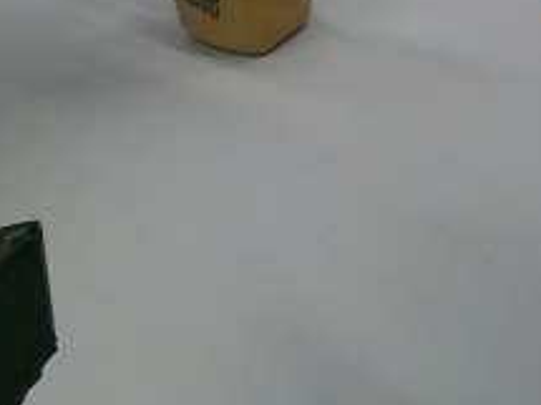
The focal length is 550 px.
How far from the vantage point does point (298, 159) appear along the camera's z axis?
252mm

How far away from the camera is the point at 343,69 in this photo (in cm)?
30.1

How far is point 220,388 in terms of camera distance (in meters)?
0.18

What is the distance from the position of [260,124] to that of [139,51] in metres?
0.12

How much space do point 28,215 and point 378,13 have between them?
9.34 inches

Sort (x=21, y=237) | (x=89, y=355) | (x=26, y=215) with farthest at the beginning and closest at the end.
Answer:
(x=26, y=215) > (x=89, y=355) > (x=21, y=237)

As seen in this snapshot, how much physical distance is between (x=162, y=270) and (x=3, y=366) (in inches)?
5.57

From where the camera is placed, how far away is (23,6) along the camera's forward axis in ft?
1.40

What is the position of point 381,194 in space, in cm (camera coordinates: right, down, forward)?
(4.6, -0.3, 22.9)

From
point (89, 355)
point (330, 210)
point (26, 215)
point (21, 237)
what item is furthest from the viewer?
point (26, 215)

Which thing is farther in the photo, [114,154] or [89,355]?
[114,154]

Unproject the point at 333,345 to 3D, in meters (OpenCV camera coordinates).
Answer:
(0.021, 0.048, 0.182)

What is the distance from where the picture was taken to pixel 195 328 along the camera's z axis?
19.4cm

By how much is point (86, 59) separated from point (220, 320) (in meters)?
0.23

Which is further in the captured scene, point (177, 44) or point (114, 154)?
point (177, 44)

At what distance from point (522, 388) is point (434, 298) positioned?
4.0 centimetres

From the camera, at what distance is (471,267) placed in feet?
0.65

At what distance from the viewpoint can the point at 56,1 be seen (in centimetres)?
42.4

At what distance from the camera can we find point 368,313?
189 mm

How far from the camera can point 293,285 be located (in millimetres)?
201

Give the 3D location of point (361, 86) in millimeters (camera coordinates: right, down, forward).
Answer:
(47, -61, 287)

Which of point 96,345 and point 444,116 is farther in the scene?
point 444,116

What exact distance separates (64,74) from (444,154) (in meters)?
0.23
